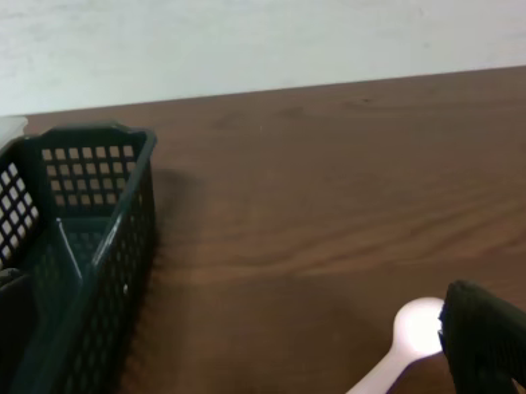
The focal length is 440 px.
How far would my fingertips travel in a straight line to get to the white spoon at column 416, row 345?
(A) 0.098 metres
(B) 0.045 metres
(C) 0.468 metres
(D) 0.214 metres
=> D
